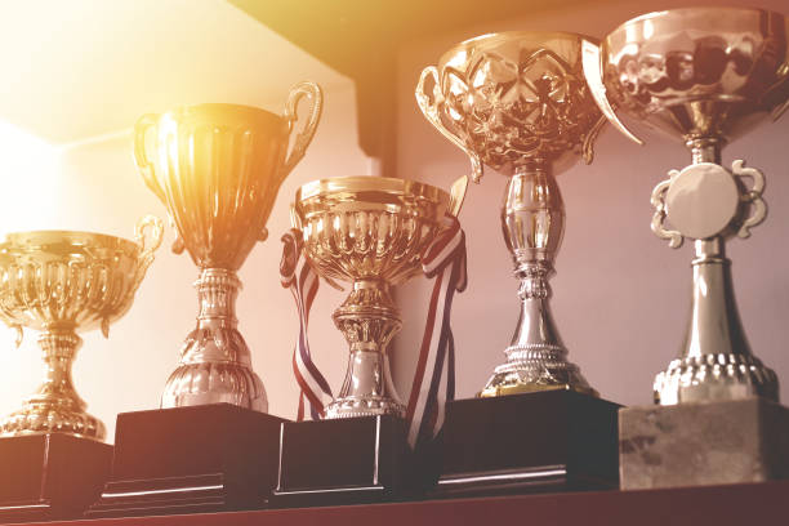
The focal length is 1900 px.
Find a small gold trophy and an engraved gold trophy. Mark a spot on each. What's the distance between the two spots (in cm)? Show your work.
Small gold trophy: pixel (368, 322), depth: about 154.3 cm
Engraved gold trophy: pixel (525, 145), depth: about 146.2 cm
Offset across the image: about 18.6 cm
Depth offset = 154.3 - 146.2 = 8.1 cm
Total distance = sqrt(offset across the image^2 + depth offset^2) = sqrt(18.6^2 + 8.1^2) = 20.3 cm
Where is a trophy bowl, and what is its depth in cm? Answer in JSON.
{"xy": [700, 196], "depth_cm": 132.8}
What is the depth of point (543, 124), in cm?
145.4
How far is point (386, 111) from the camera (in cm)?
189.5
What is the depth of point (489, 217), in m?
1.83
